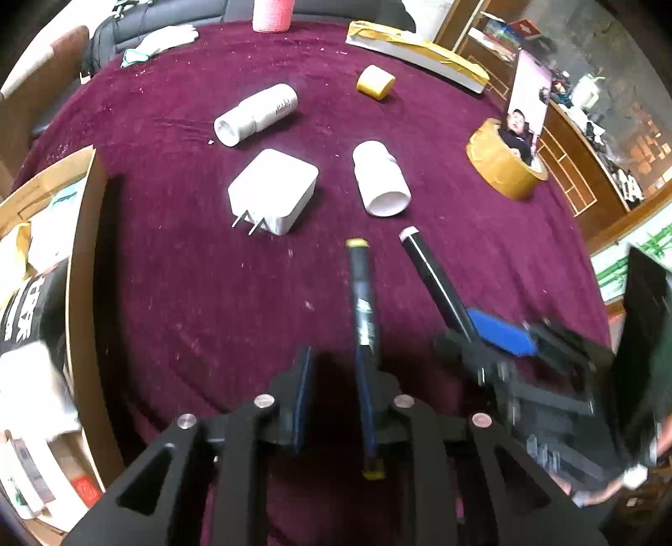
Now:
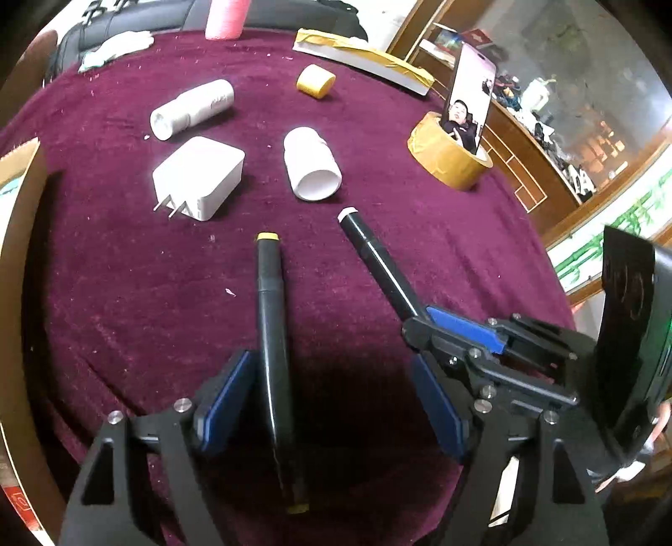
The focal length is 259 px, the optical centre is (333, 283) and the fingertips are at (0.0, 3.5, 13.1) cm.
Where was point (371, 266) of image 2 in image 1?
[428, 285]
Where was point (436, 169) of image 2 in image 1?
[494, 180]
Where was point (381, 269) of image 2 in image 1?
[437, 287]
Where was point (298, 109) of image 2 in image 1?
[360, 113]
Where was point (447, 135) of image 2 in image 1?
[505, 146]
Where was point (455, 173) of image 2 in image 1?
[512, 185]
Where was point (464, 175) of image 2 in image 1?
[520, 187]
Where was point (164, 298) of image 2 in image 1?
[247, 307]
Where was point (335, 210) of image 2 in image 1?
[402, 225]
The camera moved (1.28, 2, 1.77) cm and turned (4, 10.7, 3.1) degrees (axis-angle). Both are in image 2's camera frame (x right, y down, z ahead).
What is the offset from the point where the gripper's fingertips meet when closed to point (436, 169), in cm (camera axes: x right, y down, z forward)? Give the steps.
Match in image 1: (494, 180)
Lens distortion: too large to triangulate
Depth ≈ 26.5 cm
Right of the camera ≈ 12.0 cm
Down from the camera ≈ -13.3 cm
Offset = (right, down, depth) - fingertips = (12.0, -13.3, 26.5) - (0.0, 3.5, 13.1) = (12.0, -16.8, 13.4) cm
If I closed now, would that point be between the fingertips? no
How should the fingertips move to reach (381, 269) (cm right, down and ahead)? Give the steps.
Match in image 1: (437, 287)
Lens distortion: small
Without the rotation = (437, 287) rotated by (-4, -10.7, -3.1) degrees = (385, 300)
Parallax in y = 300 - 269 = 31 px
Pixels from centre = 300 - 283 = 17 px
Depth = (focal length · move down - pixels from centre · move ahead) / parallax = (259 · 2 - 17 · 1.77) / 31 = (518 - 30.09) / 31 = 487.91 / 31 = 15.7 cm
Right of the camera = (x - centre x) · depth / focal length = (381 - 333) · 15.7 / 259 = 2.9 cm
Down from the camera = (y - centre y) · depth / focal length = (269 - 283) · 15.7 / 259 = -0.8 cm
Offset = (right, down, depth) - fingertips = (2.9, -0.8, 15.7) - (0.0, 3.5, 13.1) = (2.9, -4.3, 2.6) cm
If I closed now, would that point be between the fingertips? no
